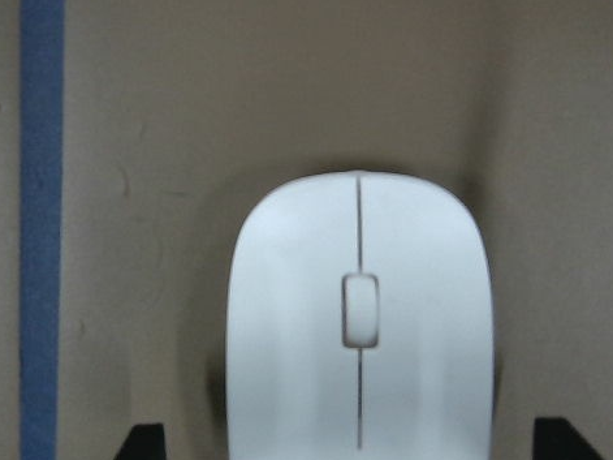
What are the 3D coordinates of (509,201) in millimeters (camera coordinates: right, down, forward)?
(47, -7, 142)

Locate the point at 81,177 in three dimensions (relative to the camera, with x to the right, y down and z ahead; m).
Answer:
(-0.053, -0.012, 0.142)

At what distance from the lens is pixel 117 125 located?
139 mm

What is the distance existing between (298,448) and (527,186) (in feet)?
0.26

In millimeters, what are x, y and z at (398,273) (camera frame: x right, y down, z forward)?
(20, 9, 129)

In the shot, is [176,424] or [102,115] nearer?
[102,115]

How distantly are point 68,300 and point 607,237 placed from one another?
132 mm

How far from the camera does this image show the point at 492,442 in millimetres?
159

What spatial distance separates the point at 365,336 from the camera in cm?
13.1

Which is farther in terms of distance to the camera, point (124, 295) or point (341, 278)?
point (124, 295)

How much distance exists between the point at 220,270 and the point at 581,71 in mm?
94

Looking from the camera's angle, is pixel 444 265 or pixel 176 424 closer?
pixel 444 265

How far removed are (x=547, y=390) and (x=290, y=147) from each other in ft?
0.29

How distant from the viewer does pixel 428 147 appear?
0.456 feet

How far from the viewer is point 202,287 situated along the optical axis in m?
0.15

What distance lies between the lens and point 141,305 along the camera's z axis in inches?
5.93

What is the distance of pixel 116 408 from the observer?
6.23 inches

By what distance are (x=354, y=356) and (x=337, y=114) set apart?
2.13 inches

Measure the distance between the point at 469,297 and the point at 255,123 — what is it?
61 mm

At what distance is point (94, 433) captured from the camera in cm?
16.0

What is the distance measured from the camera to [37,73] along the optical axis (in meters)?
0.14
